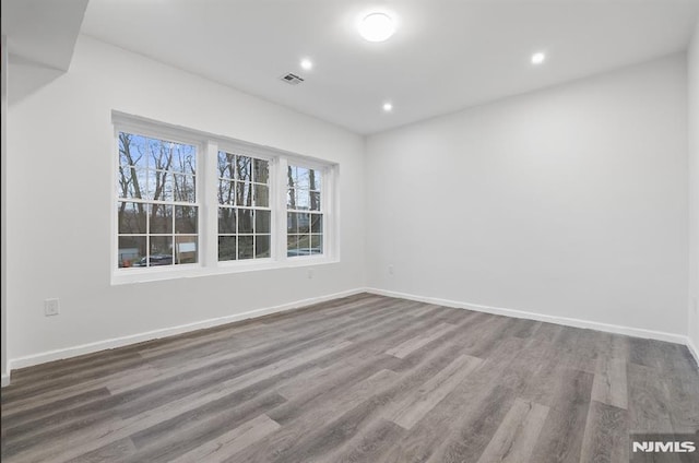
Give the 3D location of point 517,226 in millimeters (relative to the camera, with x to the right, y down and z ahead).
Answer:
(2091, -61, 4008)

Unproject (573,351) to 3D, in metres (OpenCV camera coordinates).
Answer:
(2.02, 1.08, 2.89)

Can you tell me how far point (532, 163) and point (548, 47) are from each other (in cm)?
132

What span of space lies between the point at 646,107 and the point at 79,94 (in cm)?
532

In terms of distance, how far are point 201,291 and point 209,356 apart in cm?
95

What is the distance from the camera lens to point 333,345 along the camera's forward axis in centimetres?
303

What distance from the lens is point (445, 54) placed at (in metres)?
3.07

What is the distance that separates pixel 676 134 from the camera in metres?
3.07

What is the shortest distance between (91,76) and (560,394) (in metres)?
4.49

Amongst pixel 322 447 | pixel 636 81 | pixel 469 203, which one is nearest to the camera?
pixel 322 447

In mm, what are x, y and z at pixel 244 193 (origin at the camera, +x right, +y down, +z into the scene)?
(-1363, -487, 4156)

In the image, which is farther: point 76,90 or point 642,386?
point 76,90

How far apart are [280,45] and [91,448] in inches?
124

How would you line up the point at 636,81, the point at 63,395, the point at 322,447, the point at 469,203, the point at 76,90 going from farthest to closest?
the point at 469,203
the point at 636,81
the point at 76,90
the point at 63,395
the point at 322,447

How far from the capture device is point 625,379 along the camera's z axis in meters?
2.35

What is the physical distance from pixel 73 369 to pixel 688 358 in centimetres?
500

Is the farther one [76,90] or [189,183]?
[189,183]

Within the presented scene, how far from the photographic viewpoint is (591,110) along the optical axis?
350cm

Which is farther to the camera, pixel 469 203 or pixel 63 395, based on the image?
pixel 469 203

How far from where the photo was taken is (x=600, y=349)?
2.91 metres

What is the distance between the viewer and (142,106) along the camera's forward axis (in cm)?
312

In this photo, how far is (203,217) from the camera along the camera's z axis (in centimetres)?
373

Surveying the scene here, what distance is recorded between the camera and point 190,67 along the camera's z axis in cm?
334
